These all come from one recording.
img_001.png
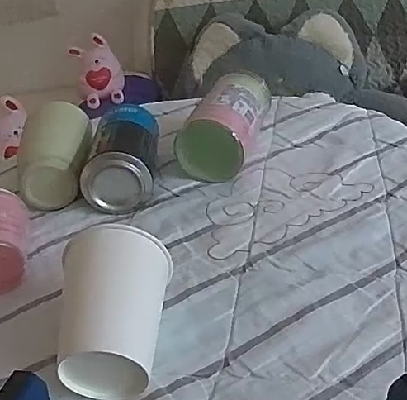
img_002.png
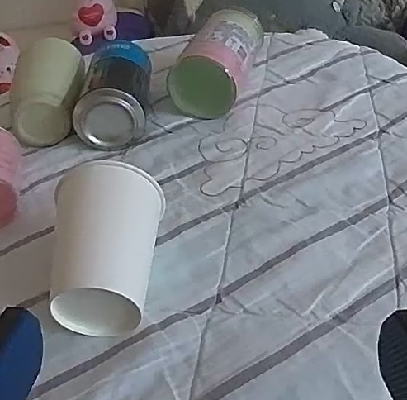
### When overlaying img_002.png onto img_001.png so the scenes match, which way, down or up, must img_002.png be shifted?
down

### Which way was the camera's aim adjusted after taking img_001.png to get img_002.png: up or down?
down

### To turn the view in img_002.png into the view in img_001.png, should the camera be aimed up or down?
up

